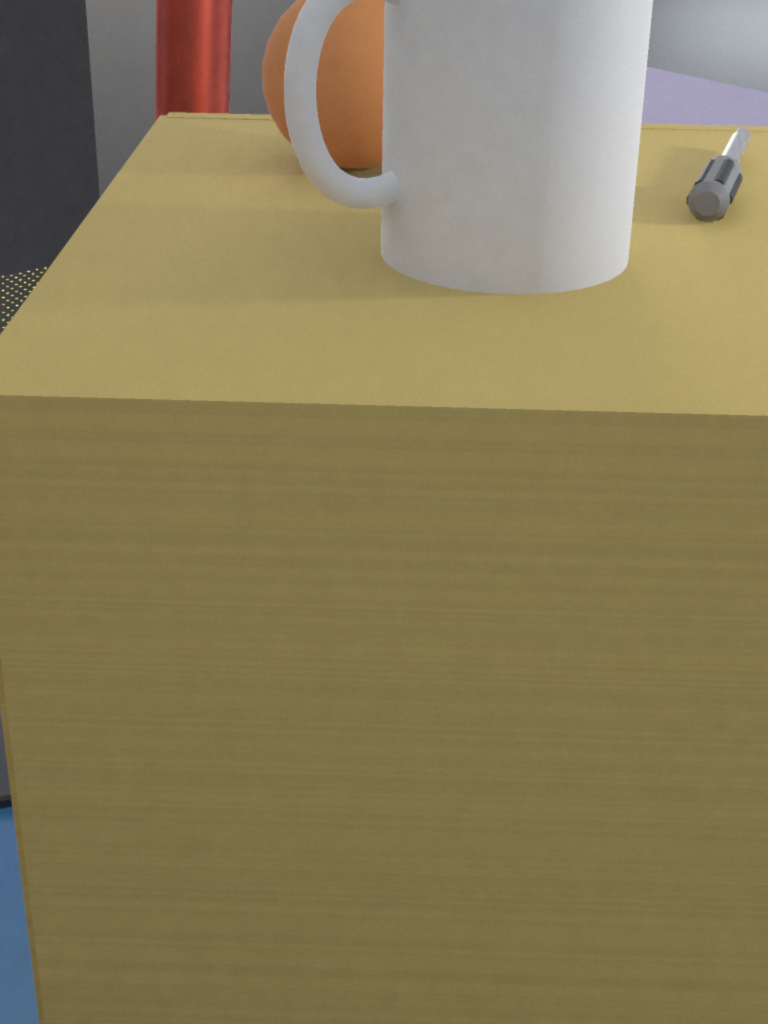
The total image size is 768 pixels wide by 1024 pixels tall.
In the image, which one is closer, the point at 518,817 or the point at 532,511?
the point at 532,511

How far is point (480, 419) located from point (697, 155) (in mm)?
301

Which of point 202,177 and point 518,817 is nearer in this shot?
point 518,817

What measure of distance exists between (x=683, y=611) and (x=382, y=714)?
9.3 centimetres

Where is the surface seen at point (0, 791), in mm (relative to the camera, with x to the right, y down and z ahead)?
(-219, 159, 849)

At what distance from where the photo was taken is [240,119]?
2.273ft

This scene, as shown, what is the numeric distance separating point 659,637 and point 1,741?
1.856ft

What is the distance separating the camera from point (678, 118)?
522.4cm

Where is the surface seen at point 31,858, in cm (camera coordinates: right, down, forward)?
(-11.2, 11.0, 47.2)

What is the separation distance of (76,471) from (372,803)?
0.454ft

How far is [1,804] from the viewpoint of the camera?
0.85 metres

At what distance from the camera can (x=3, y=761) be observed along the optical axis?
2.868 ft

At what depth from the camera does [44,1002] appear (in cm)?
50.1

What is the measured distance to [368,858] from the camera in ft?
1.54

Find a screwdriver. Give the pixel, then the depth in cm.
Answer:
(719, 180), 54.9 cm

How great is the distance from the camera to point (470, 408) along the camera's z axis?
0.40 metres

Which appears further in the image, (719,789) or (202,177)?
(202,177)

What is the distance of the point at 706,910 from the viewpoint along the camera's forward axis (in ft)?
1.55
